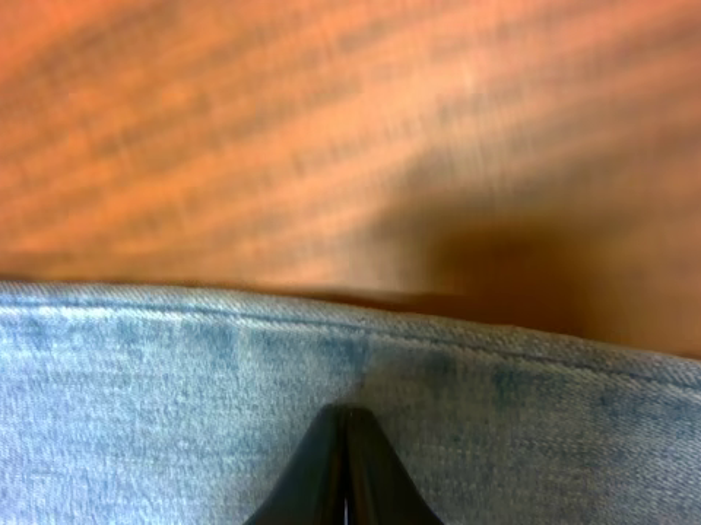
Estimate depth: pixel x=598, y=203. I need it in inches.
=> about 3.5 in
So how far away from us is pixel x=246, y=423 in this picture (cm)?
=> about 10.2 cm
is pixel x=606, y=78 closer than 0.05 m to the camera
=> no
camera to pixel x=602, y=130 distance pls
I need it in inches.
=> about 3.4 in
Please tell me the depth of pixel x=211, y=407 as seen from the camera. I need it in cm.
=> about 10.3 cm
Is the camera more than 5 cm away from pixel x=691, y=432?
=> yes
